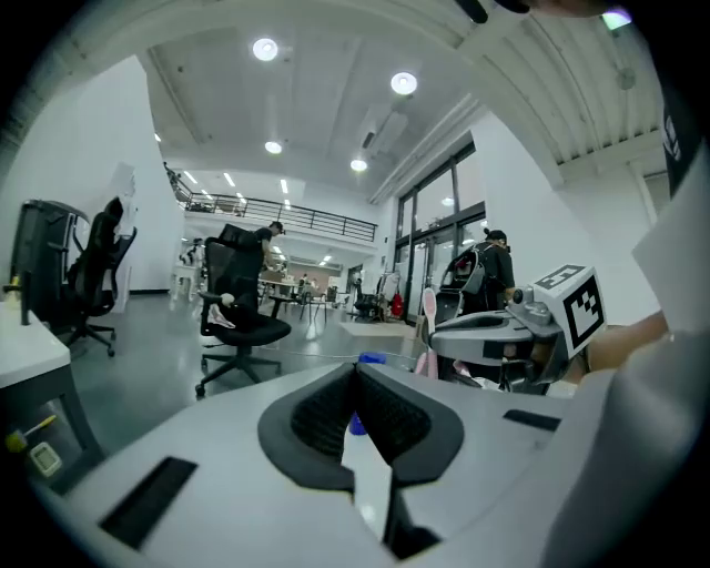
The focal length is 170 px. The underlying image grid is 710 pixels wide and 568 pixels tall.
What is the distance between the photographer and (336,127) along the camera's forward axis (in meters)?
4.261

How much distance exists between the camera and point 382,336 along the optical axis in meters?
3.162

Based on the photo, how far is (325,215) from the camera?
21.058 ft

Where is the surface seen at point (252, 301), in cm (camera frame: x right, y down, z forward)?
(-78.2, 16.1, 119.4)

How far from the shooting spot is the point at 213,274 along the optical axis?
1.023m

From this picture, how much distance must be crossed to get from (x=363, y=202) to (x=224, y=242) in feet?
21.701

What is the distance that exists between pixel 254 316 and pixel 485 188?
12.791 ft

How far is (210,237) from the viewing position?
101.2 centimetres

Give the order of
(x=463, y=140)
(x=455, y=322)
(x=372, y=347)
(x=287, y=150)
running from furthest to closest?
1. (x=287, y=150)
2. (x=463, y=140)
3. (x=372, y=347)
4. (x=455, y=322)

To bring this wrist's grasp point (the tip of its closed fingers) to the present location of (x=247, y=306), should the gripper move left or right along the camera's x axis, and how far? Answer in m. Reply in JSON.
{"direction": "left", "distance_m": 0.717}

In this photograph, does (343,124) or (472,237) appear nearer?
(472,237)

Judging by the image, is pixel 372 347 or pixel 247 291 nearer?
pixel 247 291

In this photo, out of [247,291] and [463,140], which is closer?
[247,291]

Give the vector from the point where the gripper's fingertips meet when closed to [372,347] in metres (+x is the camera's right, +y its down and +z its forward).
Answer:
(0.284, 0.958, 2.302)

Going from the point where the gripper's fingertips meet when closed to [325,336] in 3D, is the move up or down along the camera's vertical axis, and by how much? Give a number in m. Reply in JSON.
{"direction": "down", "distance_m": 0.865}

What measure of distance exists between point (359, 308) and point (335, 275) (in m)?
3.010

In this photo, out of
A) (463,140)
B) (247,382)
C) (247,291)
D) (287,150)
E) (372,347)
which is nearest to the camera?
(247,382)

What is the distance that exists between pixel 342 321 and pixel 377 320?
1221 mm

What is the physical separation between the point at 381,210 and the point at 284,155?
4411 millimetres

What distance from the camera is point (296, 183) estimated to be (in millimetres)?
6055

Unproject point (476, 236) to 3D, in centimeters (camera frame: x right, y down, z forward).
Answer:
(252.0, -89.3, 292.1)

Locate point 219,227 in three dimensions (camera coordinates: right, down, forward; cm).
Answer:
(-488.7, -192.9, 506.3)

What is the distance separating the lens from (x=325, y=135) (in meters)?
4.601

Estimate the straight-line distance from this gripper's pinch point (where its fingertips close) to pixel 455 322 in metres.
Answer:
0.150

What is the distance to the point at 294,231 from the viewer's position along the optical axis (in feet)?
19.452

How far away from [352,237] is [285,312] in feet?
12.673

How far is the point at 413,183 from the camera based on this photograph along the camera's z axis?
5.001 metres
